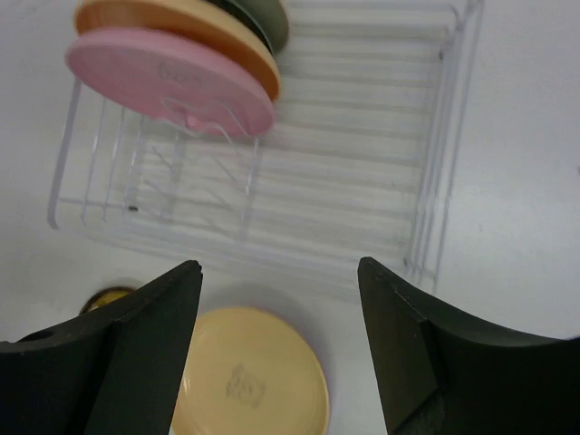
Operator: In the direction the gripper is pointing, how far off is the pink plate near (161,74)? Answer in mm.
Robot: 224 mm
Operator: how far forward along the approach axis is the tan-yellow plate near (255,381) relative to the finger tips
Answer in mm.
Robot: 41 mm
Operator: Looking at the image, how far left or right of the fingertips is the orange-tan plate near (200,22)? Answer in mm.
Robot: left 64 mm
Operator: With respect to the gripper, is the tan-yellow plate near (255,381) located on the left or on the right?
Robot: left
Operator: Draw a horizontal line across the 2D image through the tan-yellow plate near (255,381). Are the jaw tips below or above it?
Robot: above
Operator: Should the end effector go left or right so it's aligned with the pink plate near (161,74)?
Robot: left
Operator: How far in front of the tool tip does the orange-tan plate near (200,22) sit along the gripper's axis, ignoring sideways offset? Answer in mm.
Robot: 210 mm
